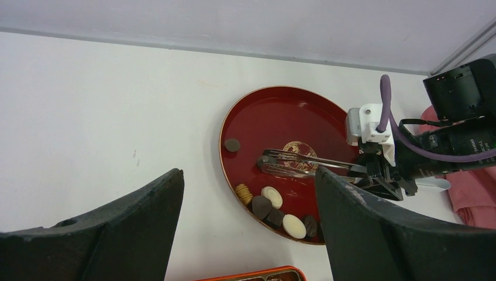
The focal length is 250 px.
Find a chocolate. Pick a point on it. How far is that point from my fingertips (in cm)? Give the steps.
Where the fingertips would meet: at (248, 173), depth ≈ 14.9 cm
Chocolate: at (261, 203), depth ≈ 37.0 cm
Forward = object depth - fingertip depth = 37.0 - 14.9 = 22.1 cm
Right of the fingertips ≈ 1.6 cm
Down from the fingertips ≈ 7.2 cm
Distance = √(forward² + right² + down²) = √(22.1² + 1.6² + 7.2²) = 23.3 cm
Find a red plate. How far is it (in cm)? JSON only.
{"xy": [281, 118], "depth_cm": 49.0}
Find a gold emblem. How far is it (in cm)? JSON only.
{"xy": [298, 147], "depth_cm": 46.4}
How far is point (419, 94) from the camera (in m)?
0.659
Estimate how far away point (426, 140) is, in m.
0.303
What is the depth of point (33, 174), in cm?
33.0
